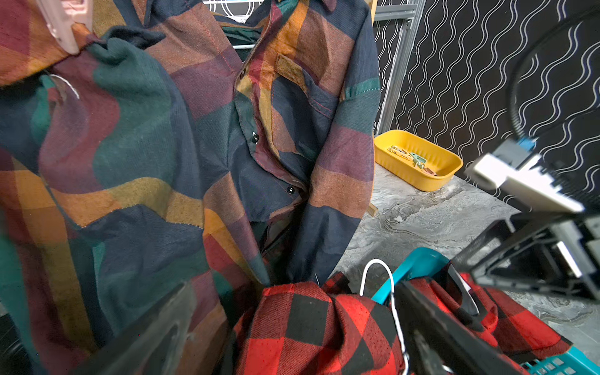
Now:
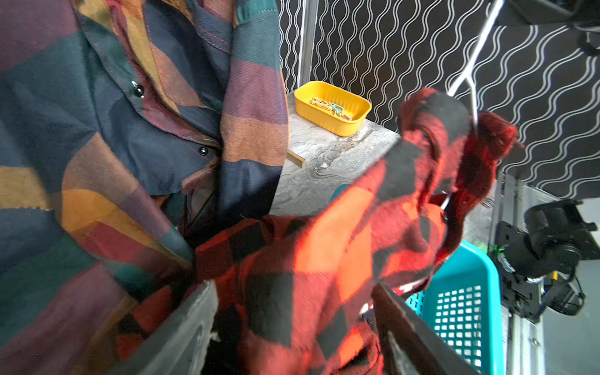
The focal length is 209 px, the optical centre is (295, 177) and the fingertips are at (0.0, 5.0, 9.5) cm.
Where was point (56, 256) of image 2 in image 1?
[193, 260]
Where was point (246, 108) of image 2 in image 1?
[337, 164]
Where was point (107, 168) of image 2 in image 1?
[229, 197]
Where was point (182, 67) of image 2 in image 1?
[288, 123]
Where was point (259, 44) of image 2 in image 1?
[360, 115]
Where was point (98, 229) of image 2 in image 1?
[208, 240]
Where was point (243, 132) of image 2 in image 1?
[331, 183]
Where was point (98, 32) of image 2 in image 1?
[242, 100]
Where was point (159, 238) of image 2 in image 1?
[248, 260]
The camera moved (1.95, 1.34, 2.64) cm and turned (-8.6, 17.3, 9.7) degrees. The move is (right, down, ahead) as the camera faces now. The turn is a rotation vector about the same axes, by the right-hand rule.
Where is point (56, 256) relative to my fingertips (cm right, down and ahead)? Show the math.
In image 1: (193, 260)
Lens distortion: small
With the camera's turn undone = (193, 260) rotated by (8.6, -17.3, -9.7) degrees = (125, 262)
Shift in x = 125 − 56 = 69 px
Pixels from centre = 125 − 295 = -170 px
Depth = (focal length × move right − pixels from centre × move ahead) / shift = (209 × 1.95 − (-170) × 2.64) / 69 = (407.55 − (-448.8)) / 69 = 856.35 / 69 = 12.4 cm
Right of the camera ≈ -14.2 cm
Down from the camera ≈ 4.4 cm
Offset = (right, down, depth) − fingertips = (-14.2, 4.4, 12.4) − (0.0, 5.0, 9.5) = (-14.2, -0.6, 2.9) cm
Would closing now pinch that exact spot? no
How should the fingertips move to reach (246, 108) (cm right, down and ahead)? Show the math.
In image 1: (337, 164)
Lens distortion: small, but non-square pixels can throw off triangulation
Depth by eye ≈ 21.1 cm
Right of the camera ≈ -5.0 cm
Down from the camera ≈ -6.5 cm
Offset = (right, down, depth) − fingertips = (-5.0, -6.5, 21.1) − (0.0, 5.0, 9.5) = (-5.0, -11.5, 11.6) cm
Would closing now pinch that exact spot? no
